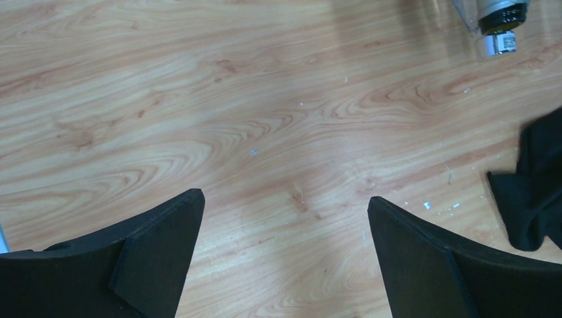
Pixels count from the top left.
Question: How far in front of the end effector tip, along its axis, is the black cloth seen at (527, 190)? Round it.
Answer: 12 centimeters or so.

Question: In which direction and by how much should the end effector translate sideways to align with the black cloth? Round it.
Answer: About 30 centimeters right.

